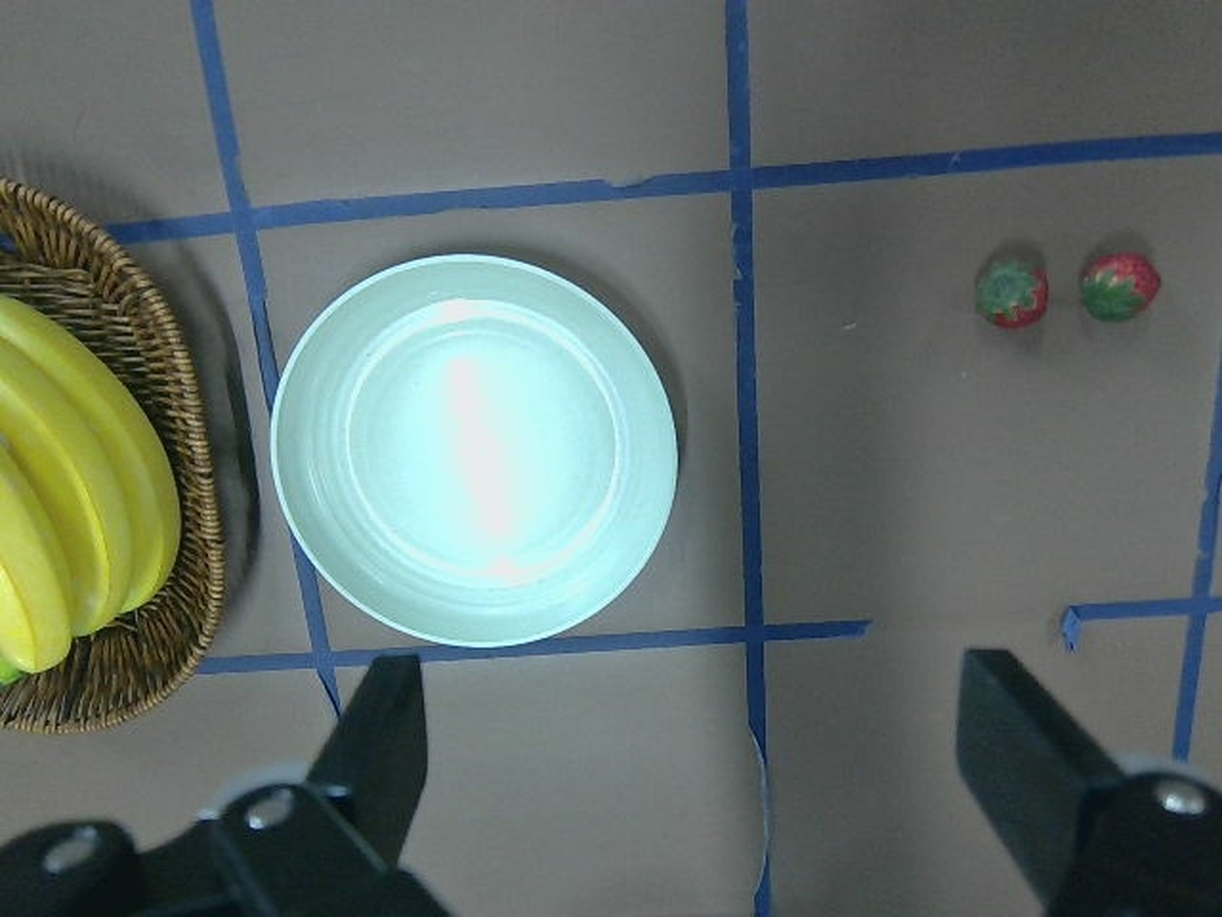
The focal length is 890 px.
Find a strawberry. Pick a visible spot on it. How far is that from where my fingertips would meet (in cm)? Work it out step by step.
Where the fingertips would meet: at (689, 672), depth ≈ 15.9 cm
Strawberry: at (1121, 281), depth ≈ 40.5 cm
Forward = object depth - fingertip depth = 40.5 - 15.9 = 24.6 cm
Right of the fingertips ≈ 21.4 cm
Down from the fingertips ≈ -11.8 cm
Straight-line distance = sqrt(forward^2 + right^2 + down^2) = sqrt(24.6^2 + 21.4^2 + (-11.8)^2) = 34.7 cm
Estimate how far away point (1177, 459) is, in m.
0.456
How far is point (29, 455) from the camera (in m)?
0.373
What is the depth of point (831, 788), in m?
0.515
